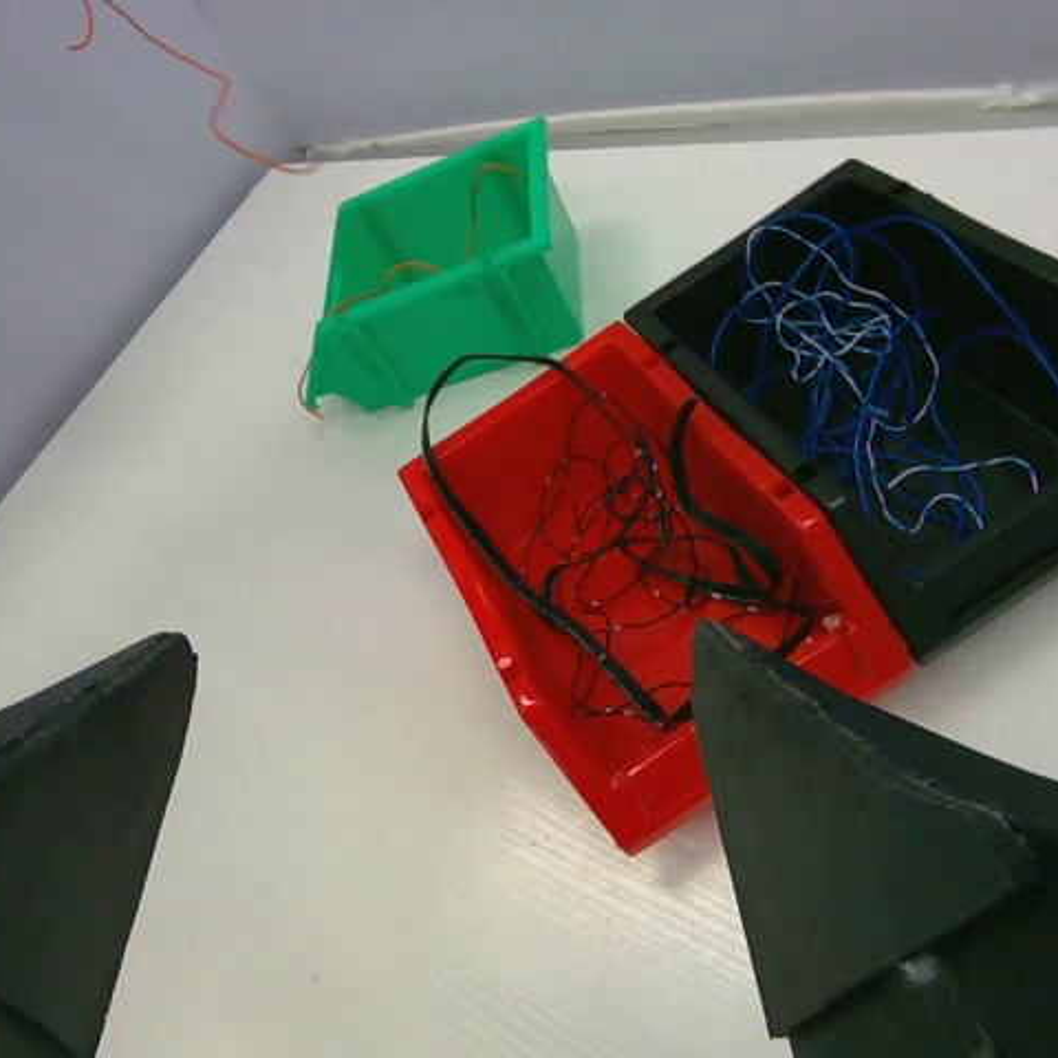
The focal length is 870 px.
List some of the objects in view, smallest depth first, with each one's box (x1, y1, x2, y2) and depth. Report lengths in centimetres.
red plastic bin: [399, 324, 913, 853], 29.9 cm
black cable: [421, 355, 813, 727], 35.3 cm
white wire: [741, 225, 1040, 536], 37.7 cm
green plastic bin: [304, 119, 582, 410], 56.0 cm

